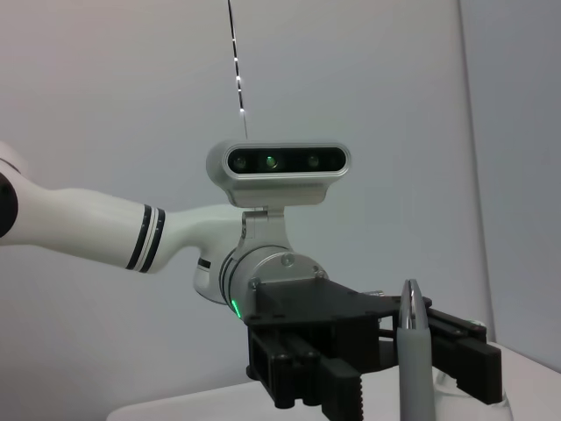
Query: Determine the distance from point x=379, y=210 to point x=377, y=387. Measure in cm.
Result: 26.2 centimetres
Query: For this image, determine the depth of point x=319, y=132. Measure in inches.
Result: 31.9 inches
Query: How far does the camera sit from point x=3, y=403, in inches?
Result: 29.0 inches
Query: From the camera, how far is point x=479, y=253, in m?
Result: 0.856 metres
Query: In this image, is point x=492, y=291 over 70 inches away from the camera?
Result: no
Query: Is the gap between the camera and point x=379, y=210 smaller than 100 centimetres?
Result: yes
